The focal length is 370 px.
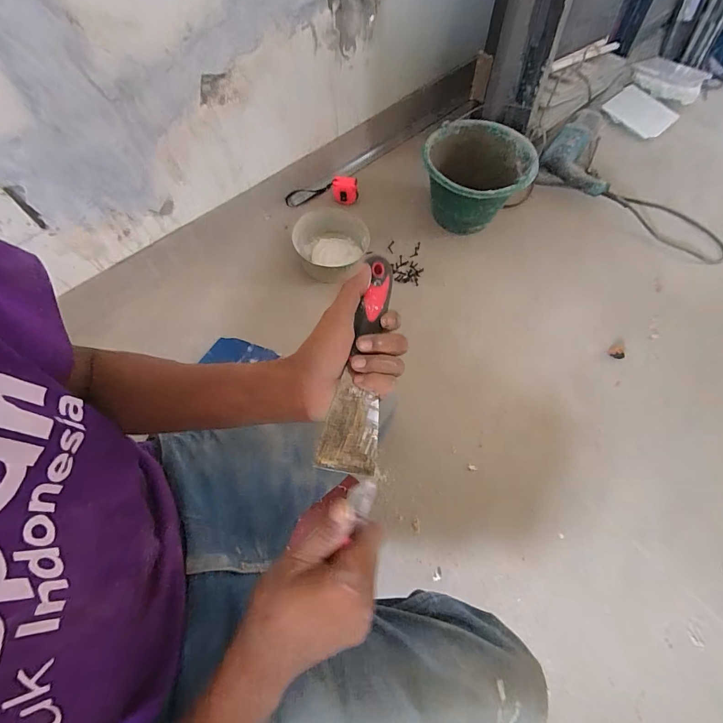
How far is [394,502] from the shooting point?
0.710 meters

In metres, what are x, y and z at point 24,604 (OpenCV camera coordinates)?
(-0.210, 0.151, 0.223)

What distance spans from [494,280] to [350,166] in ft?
1.840

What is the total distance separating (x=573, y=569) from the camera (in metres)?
0.658

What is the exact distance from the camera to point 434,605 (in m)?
0.433

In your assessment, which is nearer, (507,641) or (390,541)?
(507,641)

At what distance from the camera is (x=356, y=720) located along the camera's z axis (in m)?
0.337

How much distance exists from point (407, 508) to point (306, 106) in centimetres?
93.8

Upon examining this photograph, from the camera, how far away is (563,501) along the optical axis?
0.716 m

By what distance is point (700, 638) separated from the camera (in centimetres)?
61.6

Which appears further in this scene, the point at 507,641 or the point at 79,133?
the point at 79,133

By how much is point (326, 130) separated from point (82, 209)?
61.0cm

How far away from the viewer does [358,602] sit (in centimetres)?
25.5

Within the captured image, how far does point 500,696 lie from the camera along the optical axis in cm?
37.0

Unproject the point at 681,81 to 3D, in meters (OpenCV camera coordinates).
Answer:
(1.093, -0.952, 1.274)

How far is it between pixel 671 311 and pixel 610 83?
867 mm

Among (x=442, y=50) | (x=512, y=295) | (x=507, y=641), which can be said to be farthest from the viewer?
(x=442, y=50)

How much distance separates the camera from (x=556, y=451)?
0.753 m

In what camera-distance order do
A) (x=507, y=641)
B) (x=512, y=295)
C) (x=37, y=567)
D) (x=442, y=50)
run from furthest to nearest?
(x=442, y=50), (x=512, y=295), (x=507, y=641), (x=37, y=567)

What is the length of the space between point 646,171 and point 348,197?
0.953 metres

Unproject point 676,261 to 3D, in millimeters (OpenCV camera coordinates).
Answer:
(816, -259, 959)

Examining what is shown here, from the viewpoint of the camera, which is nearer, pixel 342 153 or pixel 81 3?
pixel 81 3

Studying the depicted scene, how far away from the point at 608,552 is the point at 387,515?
1.362 feet
